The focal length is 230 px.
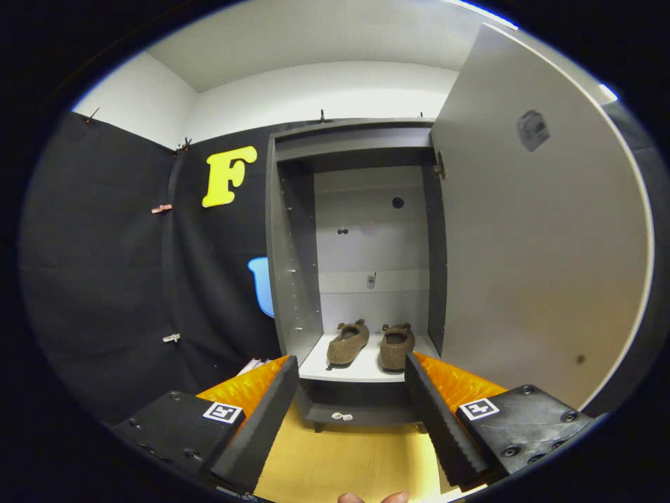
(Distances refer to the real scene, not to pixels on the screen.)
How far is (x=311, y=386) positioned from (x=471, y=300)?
0.507 meters

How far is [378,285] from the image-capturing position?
69.1 cm

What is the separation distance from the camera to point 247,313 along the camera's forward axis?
2.944ft

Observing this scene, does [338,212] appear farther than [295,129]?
Yes

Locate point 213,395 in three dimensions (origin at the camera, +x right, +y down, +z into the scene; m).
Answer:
(-0.067, 0.085, 0.085)

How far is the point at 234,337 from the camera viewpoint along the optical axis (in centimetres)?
86.9

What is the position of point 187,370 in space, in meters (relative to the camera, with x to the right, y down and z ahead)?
(-0.753, 0.657, 0.809)

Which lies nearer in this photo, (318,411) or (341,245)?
(318,411)

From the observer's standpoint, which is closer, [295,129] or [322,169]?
[295,129]

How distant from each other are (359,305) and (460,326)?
37.3 cm

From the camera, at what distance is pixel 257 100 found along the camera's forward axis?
1.001 meters

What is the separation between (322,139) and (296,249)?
0.310 m

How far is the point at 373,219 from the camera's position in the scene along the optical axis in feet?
2.272

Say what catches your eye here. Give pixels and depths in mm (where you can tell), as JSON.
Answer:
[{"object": "white shelf", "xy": [347, 370], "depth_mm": 464}, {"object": "door", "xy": [529, 244]}, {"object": "shoes", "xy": [396, 352], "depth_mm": 453}, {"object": "shoe cabinet", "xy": [292, 279], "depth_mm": 525}]

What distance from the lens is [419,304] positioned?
26.06 inches

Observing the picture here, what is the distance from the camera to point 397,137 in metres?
0.445

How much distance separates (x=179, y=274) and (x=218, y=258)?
0.229 metres

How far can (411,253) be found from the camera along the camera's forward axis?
26.24 inches
